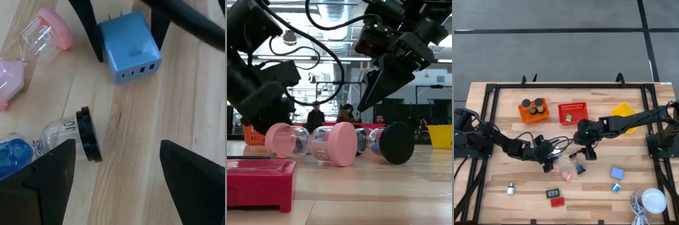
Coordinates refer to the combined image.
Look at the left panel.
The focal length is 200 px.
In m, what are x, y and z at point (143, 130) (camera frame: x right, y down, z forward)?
(0.028, 0.016, 0.189)

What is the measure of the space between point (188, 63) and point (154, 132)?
0.260ft

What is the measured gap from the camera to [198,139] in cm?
18.6

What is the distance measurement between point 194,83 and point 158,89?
3.6 centimetres

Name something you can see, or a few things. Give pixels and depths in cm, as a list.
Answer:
- black-capped hourglass (34, 147): 16.8 cm
- bench (198, 94): 19.9 cm
- pink hourglass (2, 79): 17.2 cm
- blue charger block (131, 43): 18.5 cm

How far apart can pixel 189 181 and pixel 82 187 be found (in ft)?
0.38

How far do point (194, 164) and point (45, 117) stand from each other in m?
0.15

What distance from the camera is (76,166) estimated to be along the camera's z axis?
180 mm

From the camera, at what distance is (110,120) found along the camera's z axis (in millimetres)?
192

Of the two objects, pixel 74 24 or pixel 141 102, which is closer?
pixel 141 102

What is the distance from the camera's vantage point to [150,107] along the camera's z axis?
0.20m

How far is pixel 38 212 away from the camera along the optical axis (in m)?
0.06

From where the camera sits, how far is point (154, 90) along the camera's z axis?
0.20m

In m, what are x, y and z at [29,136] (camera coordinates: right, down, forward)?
(-0.079, 0.023, 0.188)

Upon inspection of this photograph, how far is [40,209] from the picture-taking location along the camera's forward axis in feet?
0.20

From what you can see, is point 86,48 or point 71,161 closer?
point 71,161

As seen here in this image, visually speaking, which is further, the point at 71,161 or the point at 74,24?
the point at 74,24

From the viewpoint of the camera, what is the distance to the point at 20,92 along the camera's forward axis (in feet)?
0.66
